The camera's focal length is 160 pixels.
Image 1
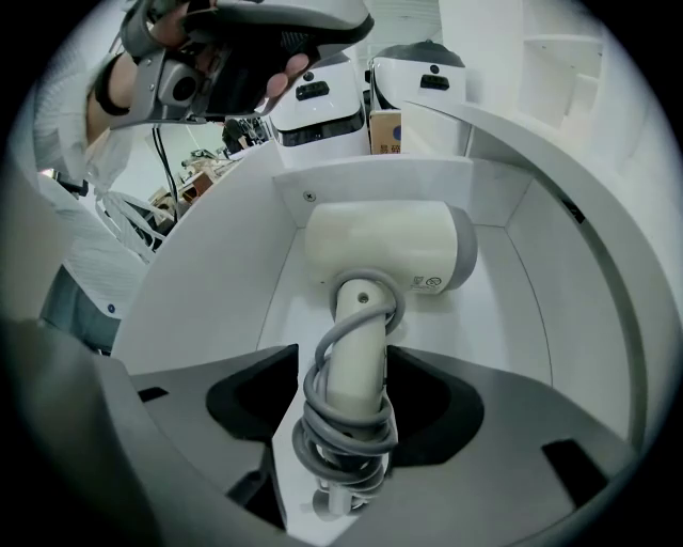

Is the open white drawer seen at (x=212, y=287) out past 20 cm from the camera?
Nope
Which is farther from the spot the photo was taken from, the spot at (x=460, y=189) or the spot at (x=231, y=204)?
spot at (x=460, y=189)
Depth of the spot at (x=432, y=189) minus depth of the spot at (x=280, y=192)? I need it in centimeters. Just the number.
-2.9
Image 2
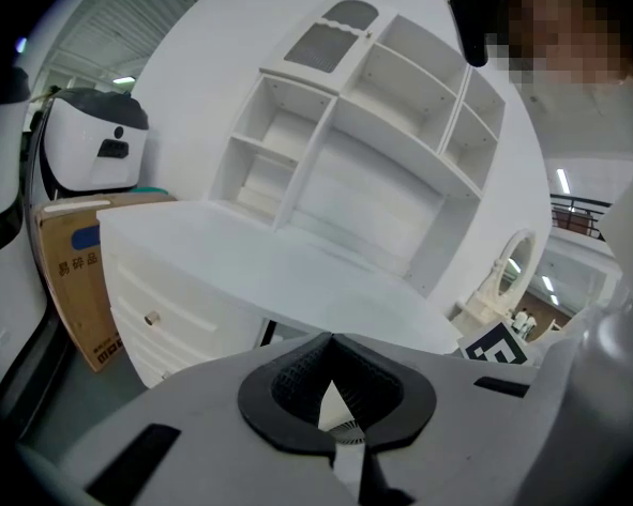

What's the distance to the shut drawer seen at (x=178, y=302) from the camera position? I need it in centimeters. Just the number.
21.2
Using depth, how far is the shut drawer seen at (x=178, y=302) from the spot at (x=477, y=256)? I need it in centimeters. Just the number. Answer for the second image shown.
140.2
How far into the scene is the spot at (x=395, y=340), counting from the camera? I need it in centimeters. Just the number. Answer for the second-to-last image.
12.5
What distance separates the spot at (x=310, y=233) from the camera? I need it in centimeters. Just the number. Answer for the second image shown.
72.9
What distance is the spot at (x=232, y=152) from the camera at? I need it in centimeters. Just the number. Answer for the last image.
49.7
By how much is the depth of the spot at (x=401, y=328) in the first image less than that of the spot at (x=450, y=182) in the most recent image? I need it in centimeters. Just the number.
39.8
